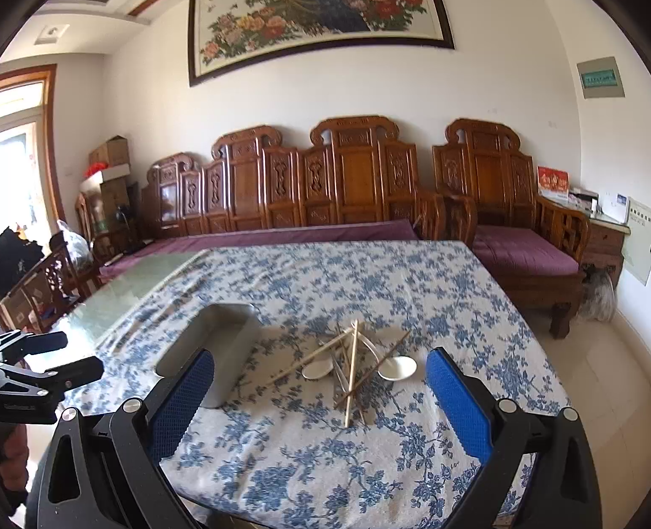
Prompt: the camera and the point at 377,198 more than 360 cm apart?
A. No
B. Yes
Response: A.

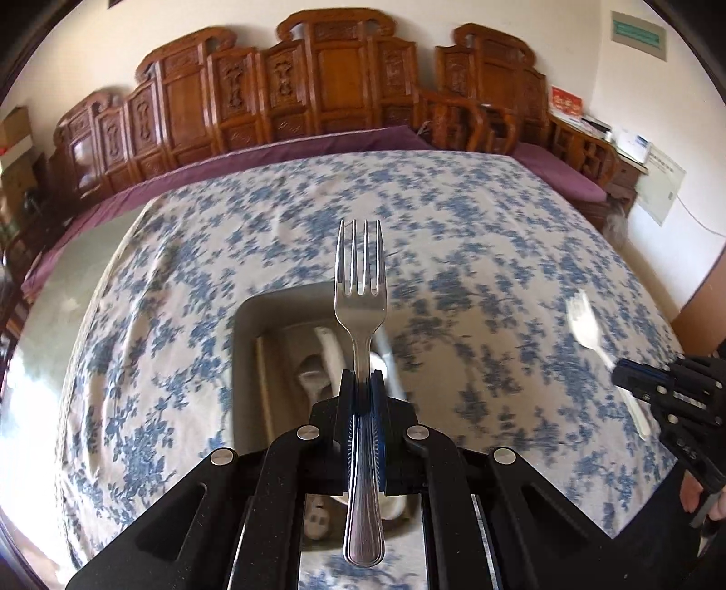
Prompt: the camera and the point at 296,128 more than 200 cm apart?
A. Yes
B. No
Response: B.

